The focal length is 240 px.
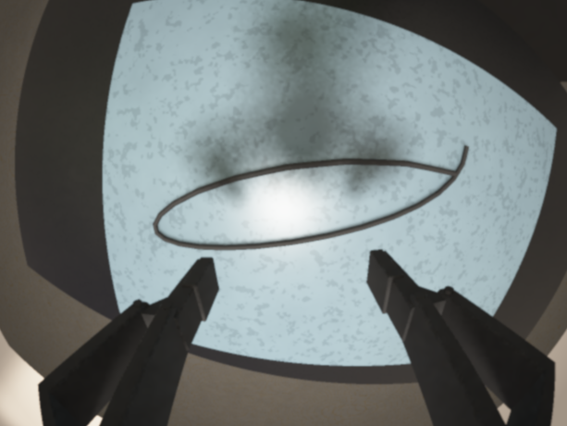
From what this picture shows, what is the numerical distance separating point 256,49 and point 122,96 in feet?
0.48

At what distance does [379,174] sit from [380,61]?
0.11 m

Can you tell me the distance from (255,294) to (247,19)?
280 millimetres

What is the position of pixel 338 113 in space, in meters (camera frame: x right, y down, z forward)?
(0.048, -0.088, 0.197)

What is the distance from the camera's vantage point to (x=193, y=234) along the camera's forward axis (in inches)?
9.29

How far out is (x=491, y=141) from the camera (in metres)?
0.20

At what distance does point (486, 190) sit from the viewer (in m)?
0.21

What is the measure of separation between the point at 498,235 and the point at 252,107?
0.34 m

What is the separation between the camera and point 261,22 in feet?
0.56

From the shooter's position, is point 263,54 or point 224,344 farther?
point 224,344

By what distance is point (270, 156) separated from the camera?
21.1cm

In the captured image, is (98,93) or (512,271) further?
(512,271)

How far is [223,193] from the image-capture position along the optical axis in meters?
0.22

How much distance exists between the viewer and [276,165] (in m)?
0.21

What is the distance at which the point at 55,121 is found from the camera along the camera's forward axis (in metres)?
0.20

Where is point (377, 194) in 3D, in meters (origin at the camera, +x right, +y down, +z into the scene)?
(0.090, -0.017, 0.219)

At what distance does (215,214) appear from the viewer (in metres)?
0.23

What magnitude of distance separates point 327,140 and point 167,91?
0.16 meters

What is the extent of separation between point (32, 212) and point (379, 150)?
0.50 m

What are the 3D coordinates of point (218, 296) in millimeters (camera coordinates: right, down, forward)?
(-74, 96, 259)

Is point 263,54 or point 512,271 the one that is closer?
point 263,54
